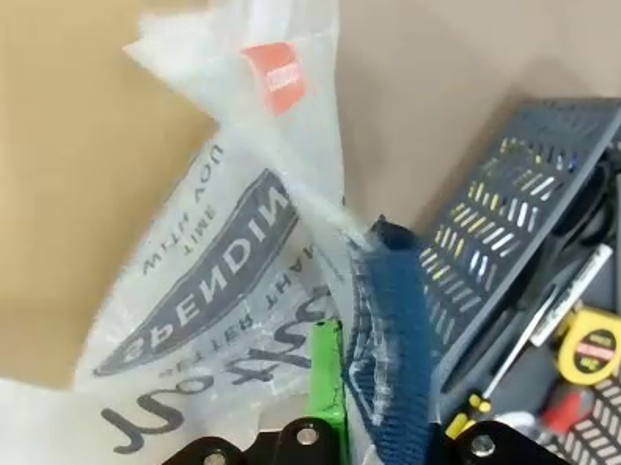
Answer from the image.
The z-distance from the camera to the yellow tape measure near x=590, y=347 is 40 centimetres.
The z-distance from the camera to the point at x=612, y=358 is 40 centimetres.
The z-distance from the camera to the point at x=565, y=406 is 41 centimetres.
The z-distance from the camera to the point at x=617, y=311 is 41 centimetres.
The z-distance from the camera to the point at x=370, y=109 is 36 centimetres.
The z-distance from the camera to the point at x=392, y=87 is 35 centimetres.
